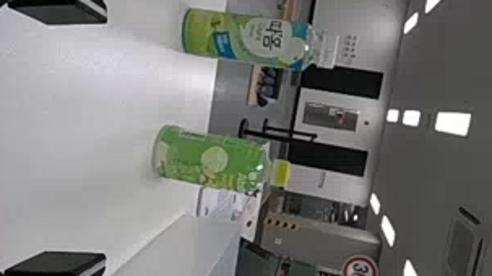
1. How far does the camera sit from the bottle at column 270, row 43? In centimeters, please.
approximately 39 cm
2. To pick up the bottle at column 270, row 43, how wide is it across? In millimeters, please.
approximately 50 mm
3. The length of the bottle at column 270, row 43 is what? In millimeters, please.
approximately 181 mm
